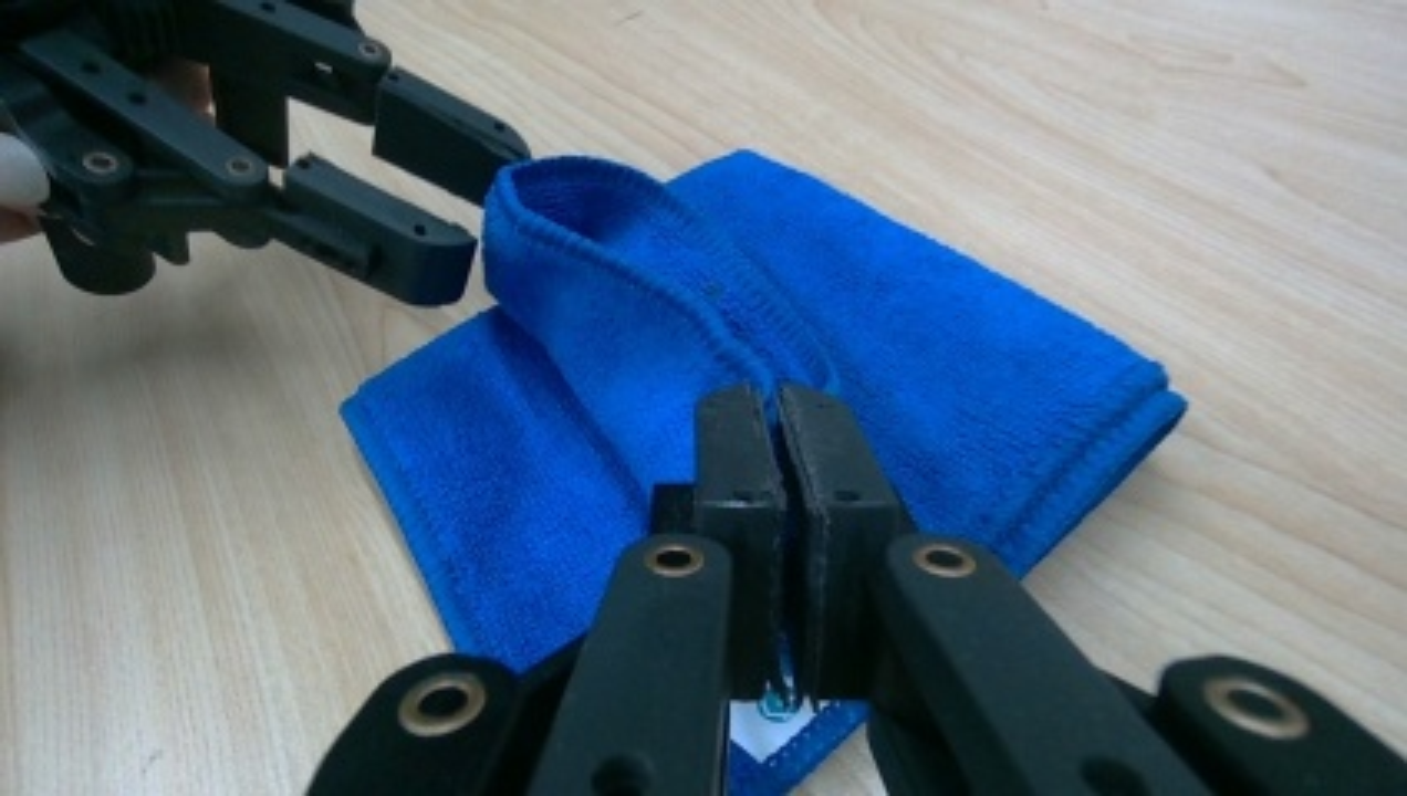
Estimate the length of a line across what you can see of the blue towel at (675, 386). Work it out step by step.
Actual span ≈ 17.2 cm
Endpoints: (360, 447), (1064, 312)
Apparent span = √((1064 − 360)² + (447 − 312)²) = 717 px
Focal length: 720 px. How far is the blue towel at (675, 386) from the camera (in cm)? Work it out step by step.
Distance = focal length × actual span ÷ apparent span = 720 × 17.2 ÷ 717 = 17.3 cm
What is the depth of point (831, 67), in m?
0.292
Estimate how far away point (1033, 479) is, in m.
0.134
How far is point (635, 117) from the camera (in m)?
0.290
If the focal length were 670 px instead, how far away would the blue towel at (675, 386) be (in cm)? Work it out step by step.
Distance = focal length × actual span ÷ apparent span = 670 × 17.2 ÷ 717 = 16.1 cm
